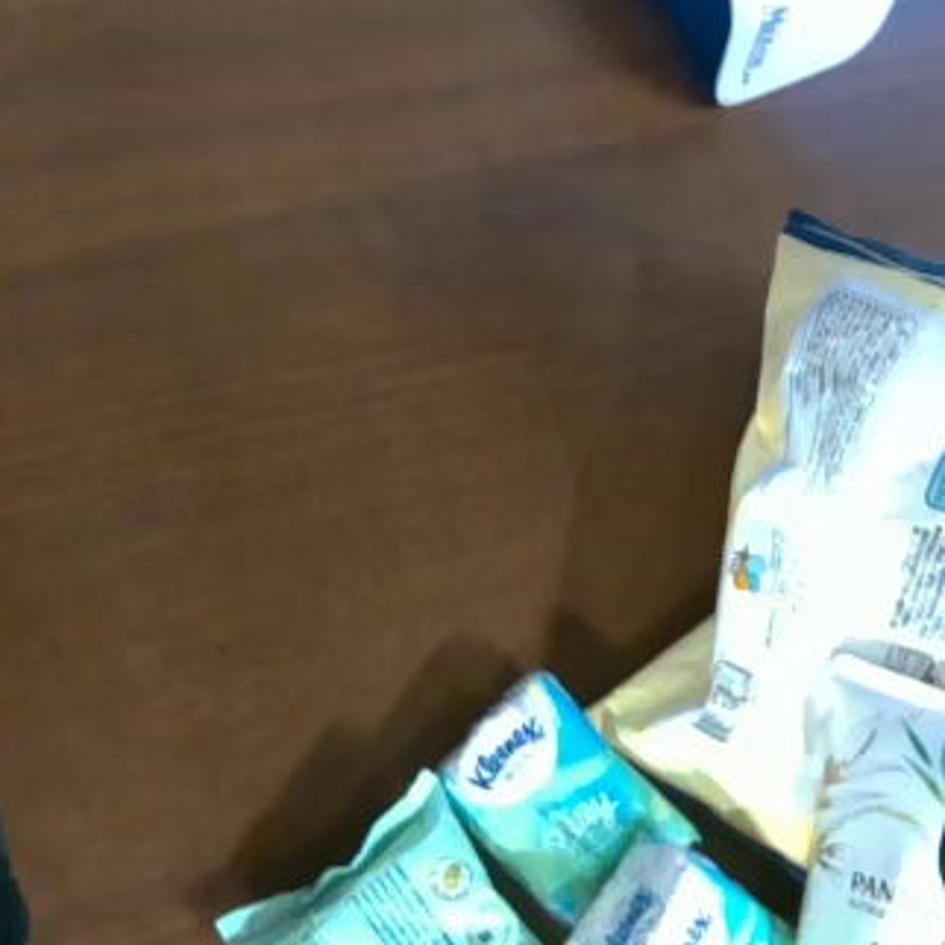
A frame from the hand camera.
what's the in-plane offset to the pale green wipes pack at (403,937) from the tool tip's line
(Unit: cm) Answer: Left: 2.4 centimetres, down: 17.8 centimetres.
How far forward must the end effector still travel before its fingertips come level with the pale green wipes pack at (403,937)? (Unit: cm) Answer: About 12.8 centimetres.
